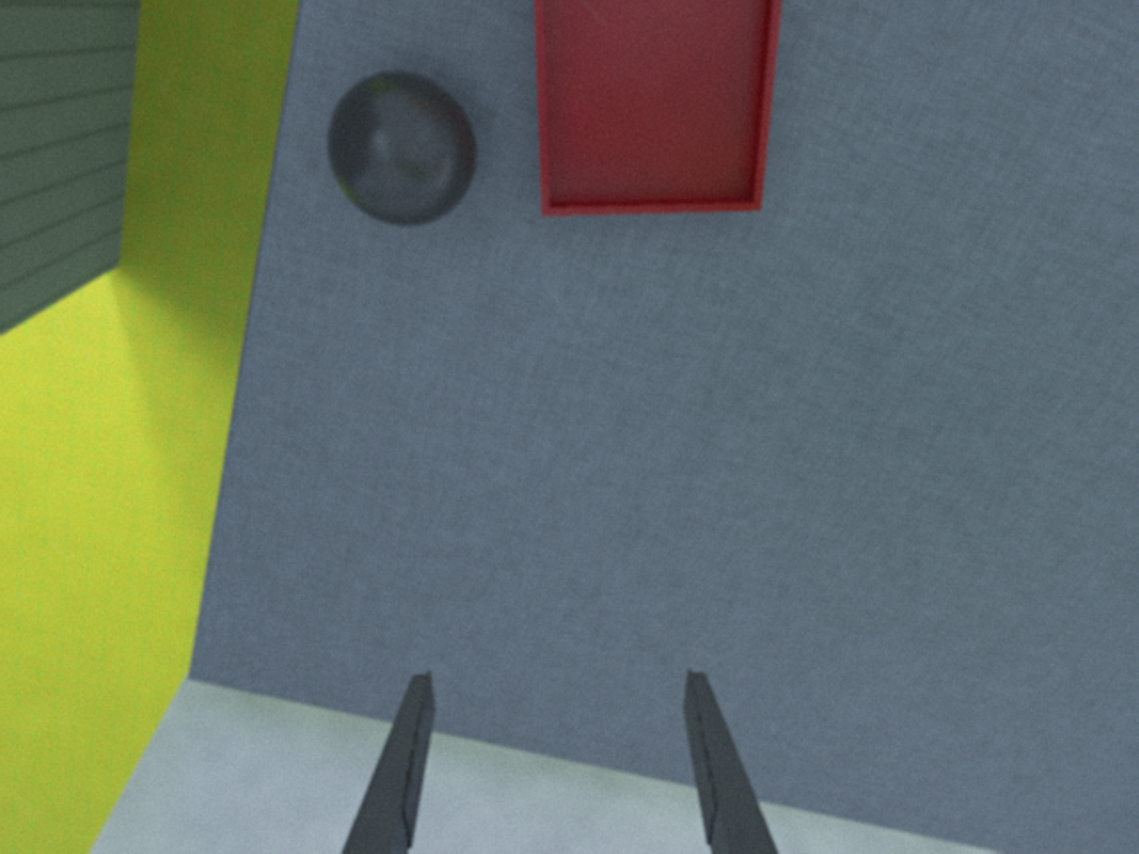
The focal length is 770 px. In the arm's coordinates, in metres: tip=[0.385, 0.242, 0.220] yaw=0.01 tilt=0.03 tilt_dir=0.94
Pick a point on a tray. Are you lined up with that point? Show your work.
Tray: at (654, 104)
Spot straight below the gripper: (549, 237)
Error right in the image ≈ 0.051 m
Error up in the image ≈ 0.064 m
Image right, in the arm's axes = (cos(yaw), sin(yaw)) = (cos(0.01), sin(0.01)) = (1.000, 0.010)
Image up, in the arm's axes = (-sin(yaw), cos(yaw)) = (-0.010, 1.000)
Move = error right × image right + error up × image up = 0.051 × (1.000, 0.010) + 0.064 × (-0.010, 1.000) = (0.050, 0.065) m
Target = tip + move = (0.385, 0.242) + (0.050, 0.065) = (0.435, 0.307) m
Distance to move = √(0.050² + 0.065²) = 0.082 m
Lined up (within 0.02 m)? 0.082 ≥ 0.02, so no
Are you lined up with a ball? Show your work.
Ball: at (403, 148)
Spot straight below the gripper: (549, 237)
Error right in the image ≈ -0.059 m
Error up in the image ≈ 0.054 m
Image right, in the arm's axes = (cos(yaw), sin(yaw)) = (cos(0.01), sin(0.01)) = (1.000, 0.010)
Image up, in the arm's axes = (-sin(yaw), cos(yaw)) = (-0.010, 1.000)
Move = error right × image right + error up × image up = -0.059 × (1.000, 0.010) + 0.054 × (-0.010, 1.000) = (-0.060, 0.053) m
Target = tip + move = (0.385, 0.242) + (-0.060, 0.053) = (0.325, 0.295) m
Distance to move = √((-0.060)² + 0.053²) = 0.080 m
Lined up (within 0.02 m)? 0.080 ≥ 0.02, so no
